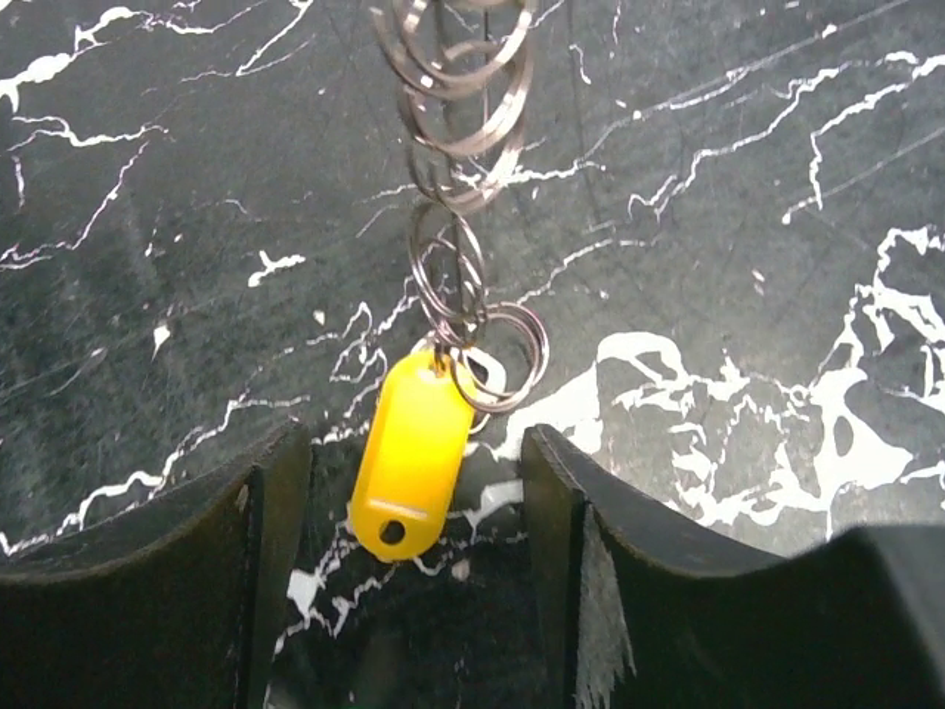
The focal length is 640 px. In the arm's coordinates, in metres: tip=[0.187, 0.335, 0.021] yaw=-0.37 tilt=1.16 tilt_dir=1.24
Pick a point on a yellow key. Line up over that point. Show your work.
Yellow key: at (424, 414)
Spot straight below the gripper: (411, 436)
Gap right in the image ≈ 0.004 m
Gap up in the image ≈ 0.004 m
Image right, in the arm's axes = (cos(yaw), sin(yaw)) = (cos(-0.37), sin(-0.37)) = (0.932, -0.362)
Image up, in the arm's axes = (-sin(yaw), cos(yaw)) = (0.362, 0.932)
Move = gap right × image right + gap up × image up = 0.004 × (0.932, -0.362) + 0.004 × (0.362, 0.932) = (0.005, 0.002) m
Goal = tip + move = (0.187, 0.335) + (0.005, 0.002) = (0.192, 0.337) m
Length of the move = √(0.005² + 0.002²) = 0.005 m
Lined up already (within 0.02 m)? 0.005 < 0.02, so yes
